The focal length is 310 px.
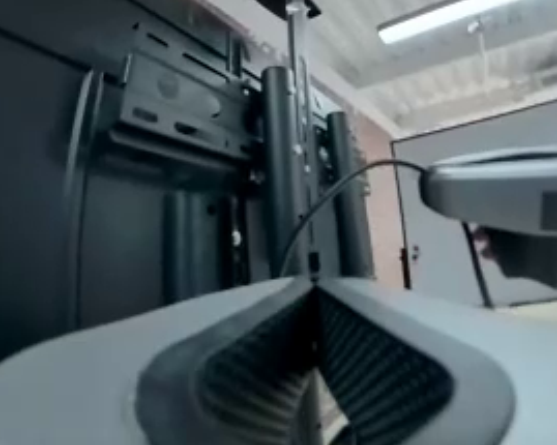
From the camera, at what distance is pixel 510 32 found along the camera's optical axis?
2.089m

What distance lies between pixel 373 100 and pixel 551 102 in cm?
254.5

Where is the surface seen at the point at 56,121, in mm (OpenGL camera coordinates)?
(-234, 92, -279)

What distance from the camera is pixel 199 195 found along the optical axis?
0.408 metres

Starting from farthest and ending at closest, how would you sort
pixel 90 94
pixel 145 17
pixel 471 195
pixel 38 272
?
pixel 145 17
pixel 90 94
pixel 38 272
pixel 471 195

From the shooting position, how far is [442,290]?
143.9 centimetres

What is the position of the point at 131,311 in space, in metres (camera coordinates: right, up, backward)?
(-0.159, -0.103, -0.340)

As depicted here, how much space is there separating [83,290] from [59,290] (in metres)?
0.025

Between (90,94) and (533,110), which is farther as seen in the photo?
(533,110)

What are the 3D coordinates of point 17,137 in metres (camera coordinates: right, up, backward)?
(-0.253, 0.065, -0.249)

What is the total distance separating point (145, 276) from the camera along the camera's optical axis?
0.361m

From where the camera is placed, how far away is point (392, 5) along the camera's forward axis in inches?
75.69

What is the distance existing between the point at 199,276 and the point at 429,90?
3.952 m

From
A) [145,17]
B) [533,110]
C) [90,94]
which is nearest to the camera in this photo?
[90,94]

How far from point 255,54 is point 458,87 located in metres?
3.778

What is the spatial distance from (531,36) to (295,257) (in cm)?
322.6

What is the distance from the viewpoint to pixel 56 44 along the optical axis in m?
0.273

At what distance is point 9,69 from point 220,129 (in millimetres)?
243

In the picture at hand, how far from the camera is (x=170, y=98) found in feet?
1.004

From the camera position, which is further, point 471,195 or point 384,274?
point 384,274

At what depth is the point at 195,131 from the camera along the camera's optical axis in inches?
13.19

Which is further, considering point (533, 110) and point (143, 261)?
point (533, 110)

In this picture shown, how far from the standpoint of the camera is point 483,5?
1392 mm
